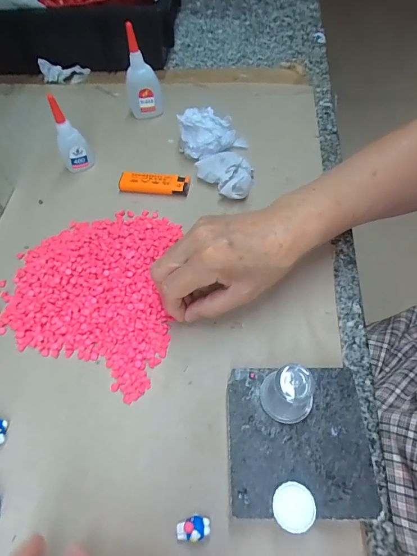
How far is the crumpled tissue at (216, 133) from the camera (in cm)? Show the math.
Edge pixels: (179, 143), (247, 144)
Actual span: about 8.2 cm
Apparent span = sqrt((247 - 179)^2 + (144 - 143)^2) = 68 px
Focal length: about 350 px
Distance from the camera = focal length * actual span / apparent span = 350 * 8.2 / 68 = 42.2 cm
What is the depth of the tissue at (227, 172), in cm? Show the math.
Edge pixels: (196, 175), (253, 175)
Actual span: about 6.4 cm
Apparent span = 253 - 196 = 57 px
Distance from the camera = focal length * actual span / apparent span = 350 * 6.4 / 57 = 39.3 cm
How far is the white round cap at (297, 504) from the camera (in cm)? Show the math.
Edge pixels: (294, 481), (294, 534)
Actual span: about 3.4 cm
Apparent span = 534 - 481 = 53 px
Distance from the camera = focal length * actual span / apparent span = 350 * 3.4 / 53 = 22.5 cm
